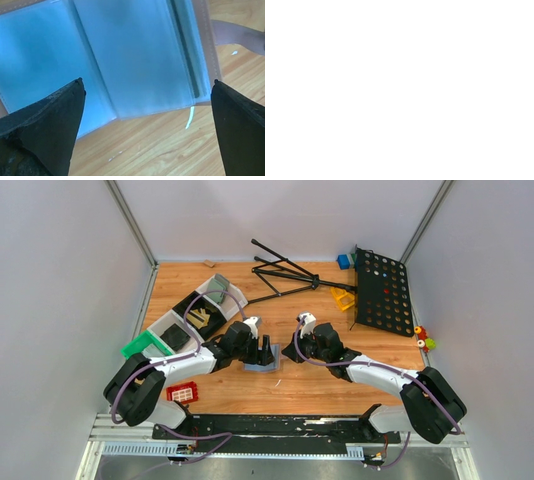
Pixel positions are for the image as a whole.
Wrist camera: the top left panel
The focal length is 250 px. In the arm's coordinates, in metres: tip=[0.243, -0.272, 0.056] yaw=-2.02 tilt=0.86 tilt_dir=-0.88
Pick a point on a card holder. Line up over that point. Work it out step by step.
Card holder: at (92, 43)
Going straight down, the gripper lands at: (133, 78)
Error right in the image ≈ -0.026 m
Error up in the image ≈ 0.023 m
Image right, in the arm's axes = (cos(yaw), sin(yaw)) = (cos(-2.02), sin(-2.02)) = (-0.434, -0.901)
Image up, in the arm's axes = (-sin(yaw), cos(yaw)) = (0.901, -0.434)
Move = error right * image right + error up * image up = -0.026 * (-0.434, -0.901) + 0.023 * (0.901, -0.434) = (0.032, 0.013) m
Target = tip + move = (0.243, -0.272) + (0.032, 0.013) = (0.275, -0.259) m
Length of the move = sqrt(0.032^2 + 0.013^2) = 0.035 m
Already lined up (within 0.02 m)? 0.035 >= 0.02, so no
